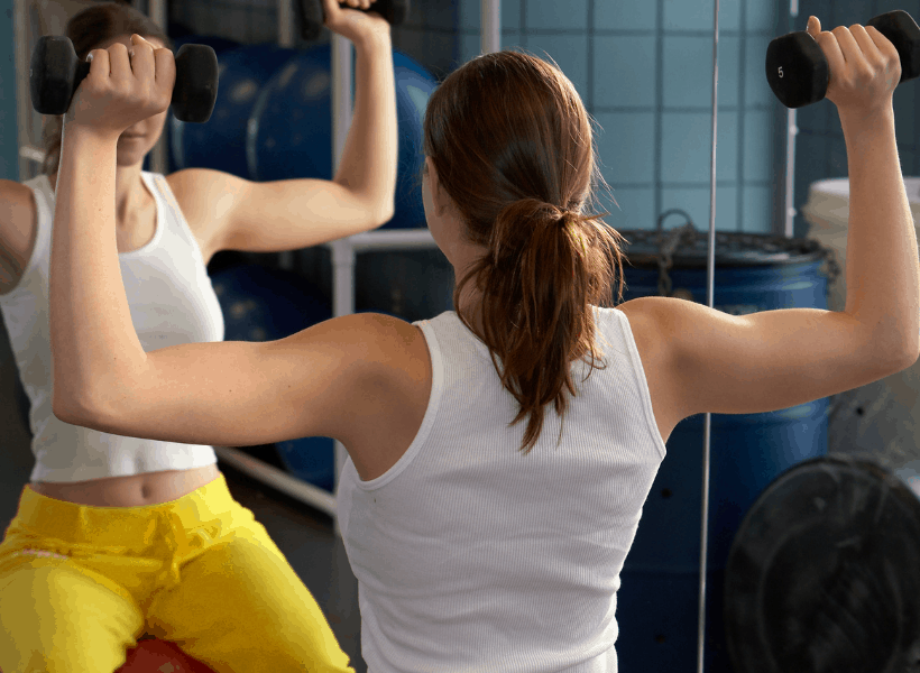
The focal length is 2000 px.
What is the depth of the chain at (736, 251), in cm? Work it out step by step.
Edges: (654, 233), (838, 273)
Physical span ≈ 32.8 cm
Span in pixels = √((838 - 654)² + (273 - 233)²) = 188 px
Depth = focal length · physical span / span in pixels = 2000 · 32.8 / 188 = 348.9 cm
